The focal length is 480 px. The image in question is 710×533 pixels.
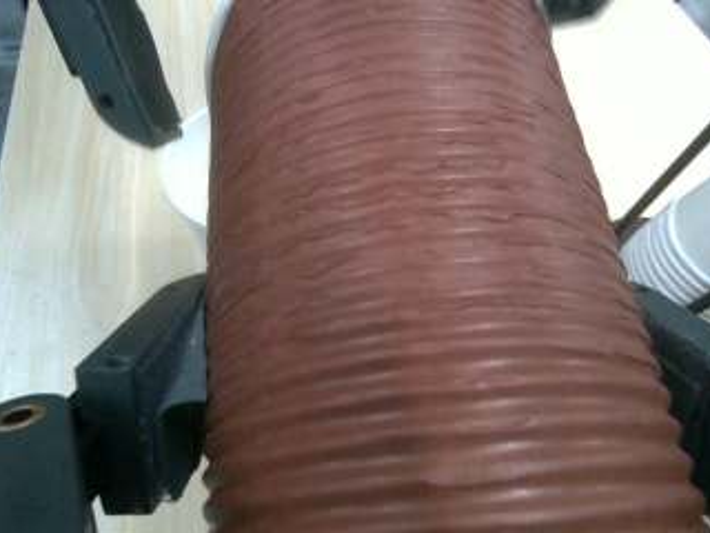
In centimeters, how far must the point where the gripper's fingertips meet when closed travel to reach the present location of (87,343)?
19.4

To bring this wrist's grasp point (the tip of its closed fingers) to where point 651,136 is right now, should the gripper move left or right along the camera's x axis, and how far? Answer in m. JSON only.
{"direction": "right", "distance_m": 0.223}

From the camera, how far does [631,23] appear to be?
0.455 meters

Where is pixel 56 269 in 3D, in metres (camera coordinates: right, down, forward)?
(-0.160, 0.002, 0.258)

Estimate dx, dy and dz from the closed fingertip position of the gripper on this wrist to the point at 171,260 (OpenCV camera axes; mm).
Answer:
(-111, -10, 157)

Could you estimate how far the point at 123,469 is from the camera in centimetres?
6.3

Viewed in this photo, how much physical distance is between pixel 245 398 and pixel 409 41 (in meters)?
0.052

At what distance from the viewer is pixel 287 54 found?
0.069 meters

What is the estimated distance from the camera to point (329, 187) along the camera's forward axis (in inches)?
2.49

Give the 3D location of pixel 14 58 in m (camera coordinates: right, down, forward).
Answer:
(-0.817, -0.498, 1.149)

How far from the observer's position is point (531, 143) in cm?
6.8

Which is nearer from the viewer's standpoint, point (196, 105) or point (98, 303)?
point (98, 303)

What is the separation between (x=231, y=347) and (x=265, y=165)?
0.085ft

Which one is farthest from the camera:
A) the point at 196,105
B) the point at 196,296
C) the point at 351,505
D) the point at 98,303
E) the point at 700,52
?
the point at 700,52

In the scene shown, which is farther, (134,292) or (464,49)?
(134,292)

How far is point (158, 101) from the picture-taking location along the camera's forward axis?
0.321ft

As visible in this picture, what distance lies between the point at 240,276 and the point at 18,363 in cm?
22.3

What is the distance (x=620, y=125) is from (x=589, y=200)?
366mm

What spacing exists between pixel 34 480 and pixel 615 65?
49.1 cm

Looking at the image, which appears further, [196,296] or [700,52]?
[700,52]

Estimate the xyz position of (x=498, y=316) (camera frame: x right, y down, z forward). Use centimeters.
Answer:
(1.7, 0.6, 5.6)

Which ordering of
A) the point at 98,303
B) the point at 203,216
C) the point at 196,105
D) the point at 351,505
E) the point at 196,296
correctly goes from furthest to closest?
the point at 196,105 > the point at 98,303 > the point at 203,216 > the point at 196,296 > the point at 351,505

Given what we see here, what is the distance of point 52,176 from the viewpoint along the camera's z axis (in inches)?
11.33

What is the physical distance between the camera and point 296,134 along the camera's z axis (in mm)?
65

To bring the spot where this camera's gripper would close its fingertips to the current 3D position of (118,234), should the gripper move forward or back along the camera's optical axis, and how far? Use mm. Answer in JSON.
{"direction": "forward", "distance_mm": 161}

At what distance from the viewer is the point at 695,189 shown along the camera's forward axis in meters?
0.244
